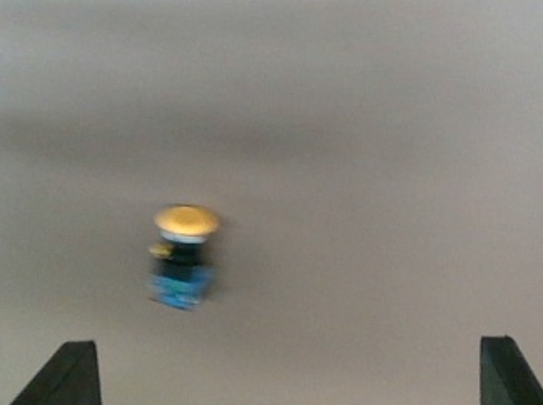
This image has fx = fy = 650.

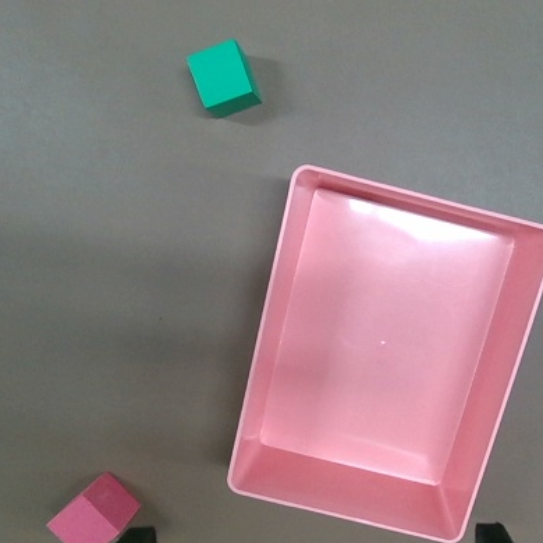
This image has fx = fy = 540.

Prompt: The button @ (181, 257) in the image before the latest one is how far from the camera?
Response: about 51.6 cm

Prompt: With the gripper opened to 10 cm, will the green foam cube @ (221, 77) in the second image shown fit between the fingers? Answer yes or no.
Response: yes

